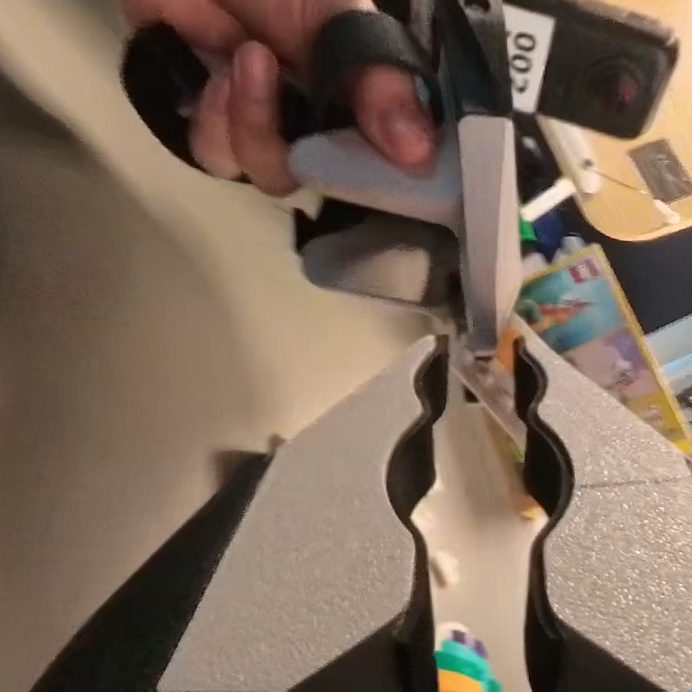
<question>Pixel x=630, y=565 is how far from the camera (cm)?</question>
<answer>Pixel x=630, y=565 sits 7.0 cm from the camera.</answer>
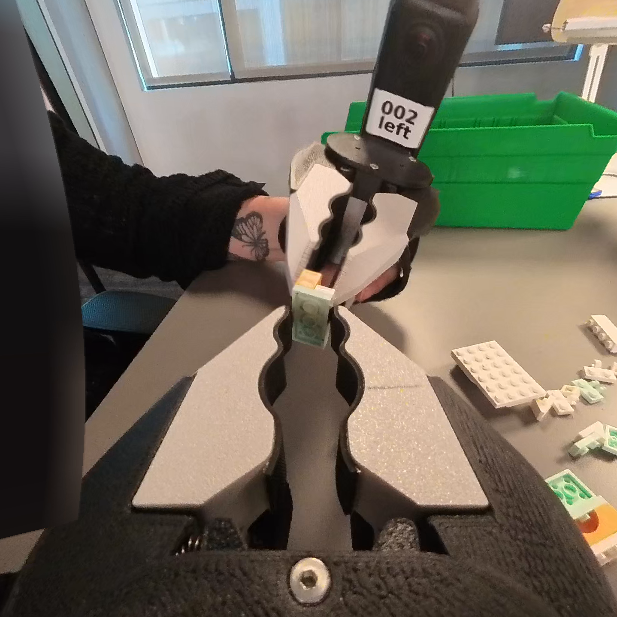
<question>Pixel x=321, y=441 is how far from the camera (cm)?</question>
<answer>Pixel x=321, y=441 sits 19.4 cm from the camera.</answer>
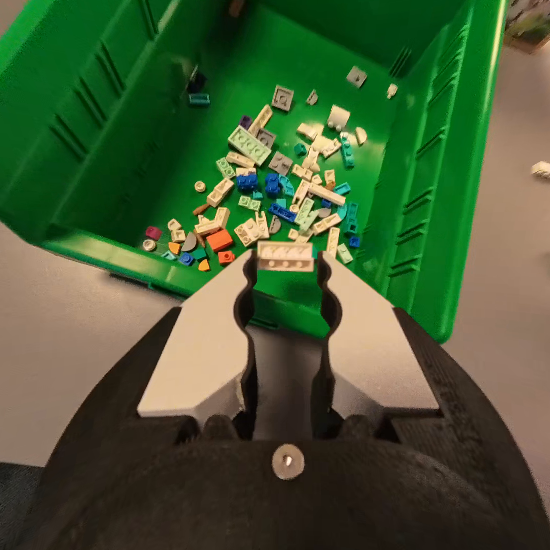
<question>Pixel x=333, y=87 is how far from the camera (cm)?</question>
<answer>Pixel x=333, y=87 sits 25.3 cm from the camera.</answer>
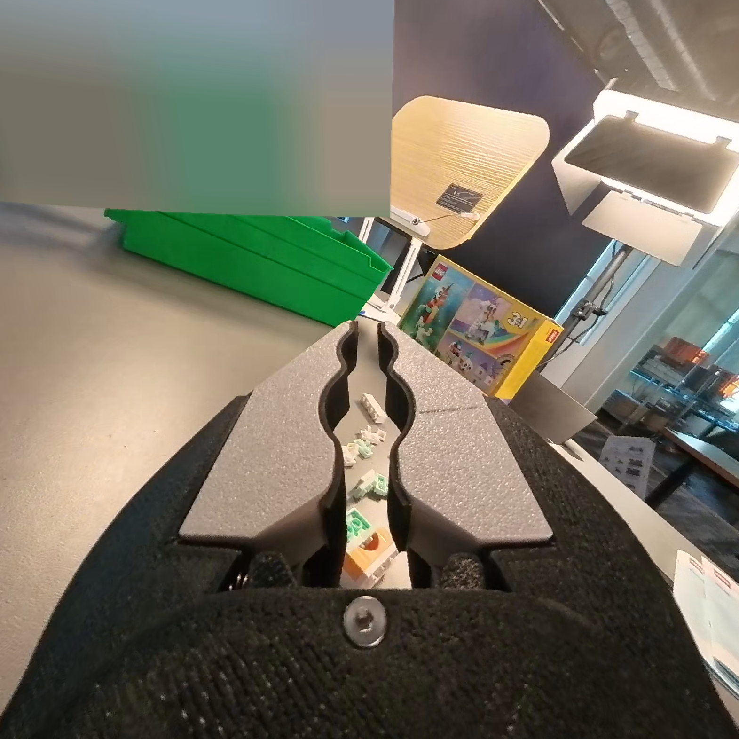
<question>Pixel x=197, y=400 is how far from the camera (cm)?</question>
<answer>Pixel x=197, y=400 sits 23.8 cm from the camera.</answer>
